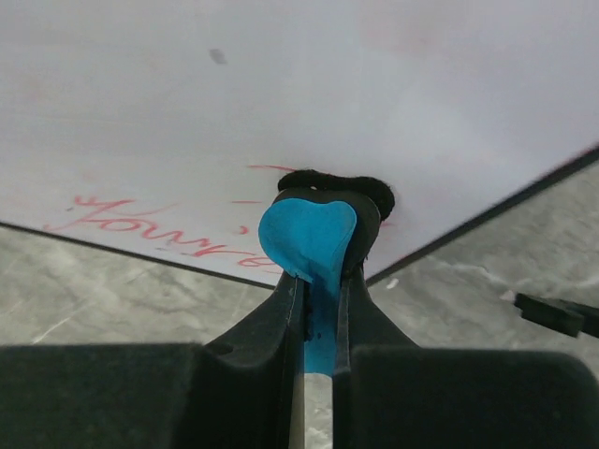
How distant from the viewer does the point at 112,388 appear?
0.113ft

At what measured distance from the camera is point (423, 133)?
110mm

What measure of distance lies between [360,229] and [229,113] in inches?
1.99

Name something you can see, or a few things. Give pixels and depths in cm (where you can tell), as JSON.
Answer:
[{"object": "whiteboard", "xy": [333, 85], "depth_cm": 10.1}, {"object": "red writing", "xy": [154, 230]}, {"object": "eraser", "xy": [307, 234], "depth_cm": 12.1}]

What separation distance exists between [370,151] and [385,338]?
0.060m

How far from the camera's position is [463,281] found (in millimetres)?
241

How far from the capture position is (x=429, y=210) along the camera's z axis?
0.473 ft

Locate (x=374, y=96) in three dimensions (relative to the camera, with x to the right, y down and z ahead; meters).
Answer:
(0.019, -0.033, 0.102)

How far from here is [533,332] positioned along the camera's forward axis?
0.244 m

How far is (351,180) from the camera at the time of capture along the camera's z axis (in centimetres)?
13.3

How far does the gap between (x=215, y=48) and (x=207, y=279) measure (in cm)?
16.7

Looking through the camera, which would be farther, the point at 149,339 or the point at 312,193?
the point at 149,339

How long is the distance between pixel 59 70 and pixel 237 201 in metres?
0.069

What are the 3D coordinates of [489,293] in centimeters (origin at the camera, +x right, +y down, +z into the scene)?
(11.9, 4.3, 24.2)

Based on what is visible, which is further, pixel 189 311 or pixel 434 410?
pixel 189 311

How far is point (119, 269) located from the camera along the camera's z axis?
24.7cm

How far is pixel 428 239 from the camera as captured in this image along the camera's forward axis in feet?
0.540

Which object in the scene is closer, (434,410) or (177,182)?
(434,410)
